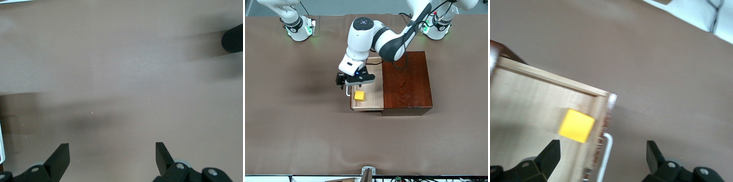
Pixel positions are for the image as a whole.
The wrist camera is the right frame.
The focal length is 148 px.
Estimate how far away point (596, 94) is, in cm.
29.6
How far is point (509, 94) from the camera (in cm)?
27.1
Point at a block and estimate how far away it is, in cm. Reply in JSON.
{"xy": [576, 125], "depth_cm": 26.4}
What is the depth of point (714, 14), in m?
0.583
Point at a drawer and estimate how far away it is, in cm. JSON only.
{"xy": [524, 106], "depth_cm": 28.3}
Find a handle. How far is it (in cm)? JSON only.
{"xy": [606, 155], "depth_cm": 43.5}
